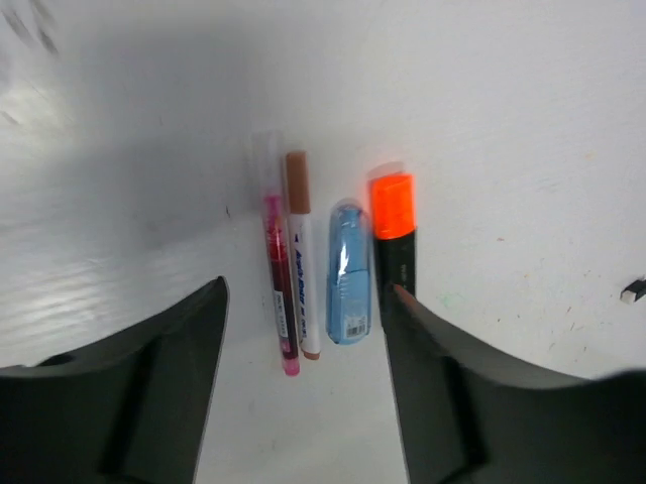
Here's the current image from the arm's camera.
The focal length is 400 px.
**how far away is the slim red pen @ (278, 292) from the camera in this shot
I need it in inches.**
about 8.5 in

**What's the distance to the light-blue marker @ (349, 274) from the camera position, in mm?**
about 227 mm

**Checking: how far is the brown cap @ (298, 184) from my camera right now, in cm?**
about 20.0 cm

